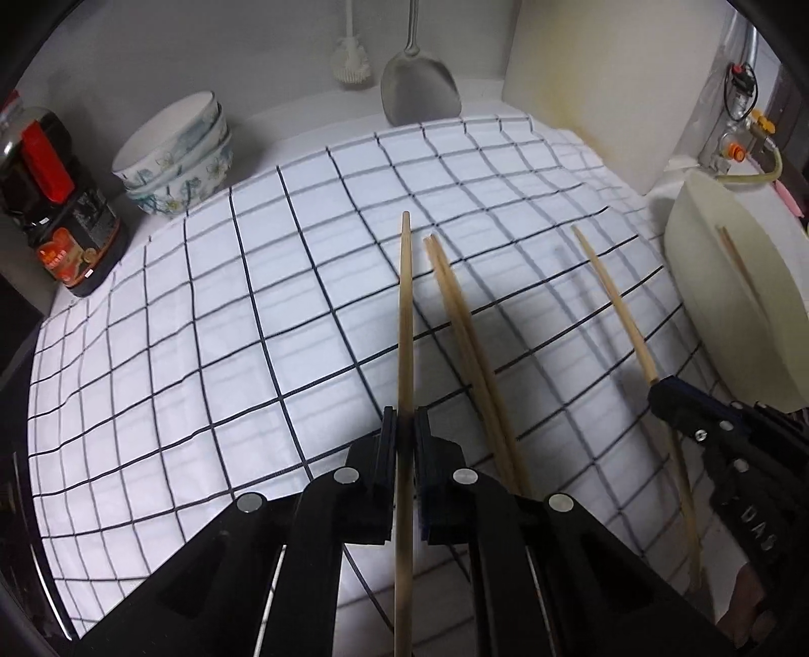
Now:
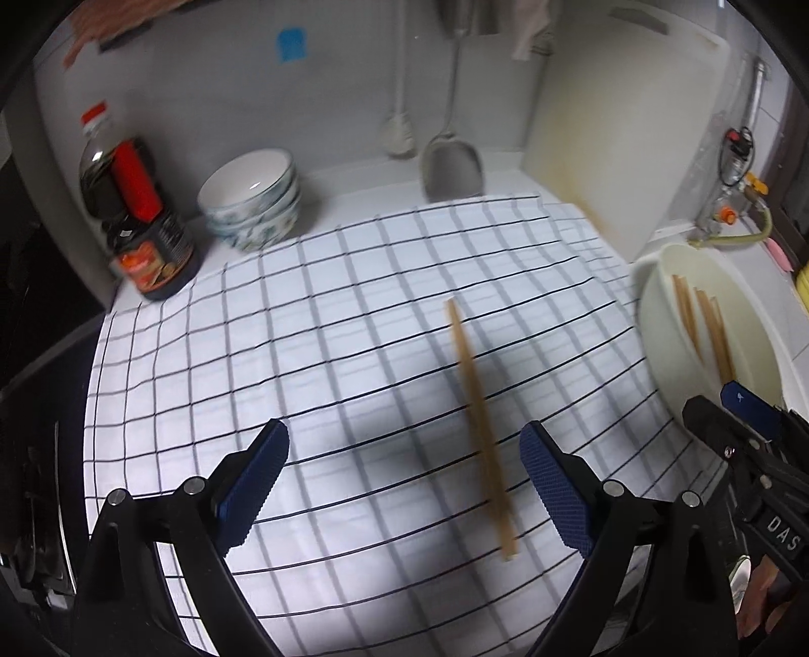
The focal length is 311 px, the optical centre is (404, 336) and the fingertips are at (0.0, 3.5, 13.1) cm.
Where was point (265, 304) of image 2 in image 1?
[188, 275]
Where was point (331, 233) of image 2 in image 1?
[268, 175]
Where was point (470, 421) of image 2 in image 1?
[475, 410]
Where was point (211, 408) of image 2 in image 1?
[133, 420]
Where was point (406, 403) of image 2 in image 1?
[374, 391]
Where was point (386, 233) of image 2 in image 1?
[339, 166]
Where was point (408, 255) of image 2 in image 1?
[369, 189]
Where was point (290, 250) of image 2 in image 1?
[220, 203]
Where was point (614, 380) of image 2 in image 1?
[654, 334]
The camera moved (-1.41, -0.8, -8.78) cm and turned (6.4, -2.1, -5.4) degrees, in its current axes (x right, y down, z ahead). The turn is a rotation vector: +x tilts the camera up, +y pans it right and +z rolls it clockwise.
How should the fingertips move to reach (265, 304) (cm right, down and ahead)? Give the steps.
In image 1: (188, 275)
Lens distortion: too large to triangulate
Depth by eye ≈ 29.4 cm
Right of the camera ≈ -14.2 cm
Down from the camera ≈ -3.2 cm
Offset = (right, down, depth) - fingertips = (-14.2, -3.2, 29.4) - (0.0, 3.5, 13.1) = (-14.2, -6.7, 16.3) cm
Between the fingers? no
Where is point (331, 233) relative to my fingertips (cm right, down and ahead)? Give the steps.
In image 1: (268, 175)
Lens distortion: too large to triangulate
Depth by eye ≈ 33.3 cm
Right of the camera ≈ -8.3 cm
Down from the camera ≈ -11.7 cm
Offset = (right, down, depth) - fingertips = (-8.3, -11.7, 33.3) - (0.0, 3.5, 13.1) = (-8.3, -15.2, 20.2) cm
Between the fingers? no
